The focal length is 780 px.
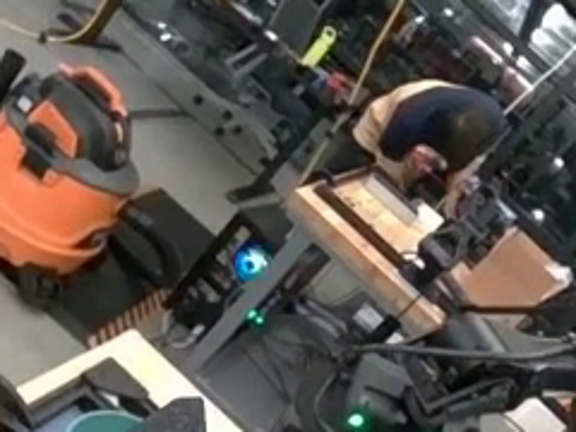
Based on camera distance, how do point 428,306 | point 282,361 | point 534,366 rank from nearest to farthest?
point 534,366, point 428,306, point 282,361

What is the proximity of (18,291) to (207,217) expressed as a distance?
133.2cm

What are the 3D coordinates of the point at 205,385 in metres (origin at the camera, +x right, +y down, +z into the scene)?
(-0.226, 0.465, 2.106)

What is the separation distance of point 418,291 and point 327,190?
0.400 metres

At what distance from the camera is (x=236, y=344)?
94.68 inches

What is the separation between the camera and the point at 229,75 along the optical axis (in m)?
4.665

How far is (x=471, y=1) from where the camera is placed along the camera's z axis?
387.7 centimetres

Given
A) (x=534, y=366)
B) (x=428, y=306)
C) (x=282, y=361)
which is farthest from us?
(x=282, y=361)

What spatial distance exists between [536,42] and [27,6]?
2533 millimetres

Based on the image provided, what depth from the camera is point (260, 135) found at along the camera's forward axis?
4598 mm

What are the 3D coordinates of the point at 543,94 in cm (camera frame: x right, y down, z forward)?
(127.3, -59.6, 389.2)

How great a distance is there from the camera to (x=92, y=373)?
0.785 m

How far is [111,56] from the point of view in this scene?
439.8cm

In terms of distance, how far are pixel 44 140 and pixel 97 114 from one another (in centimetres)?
16.2

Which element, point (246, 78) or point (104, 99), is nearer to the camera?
point (104, 99)

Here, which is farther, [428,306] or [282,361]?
[282,361]

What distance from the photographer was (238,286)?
7.965 ft

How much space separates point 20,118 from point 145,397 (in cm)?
144.5

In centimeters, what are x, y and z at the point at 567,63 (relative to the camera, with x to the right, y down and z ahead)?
(137.4, -74.2, 384.9)

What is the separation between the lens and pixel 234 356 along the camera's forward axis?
2328 mm

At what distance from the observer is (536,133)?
3931mm

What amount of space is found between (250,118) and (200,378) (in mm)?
2722
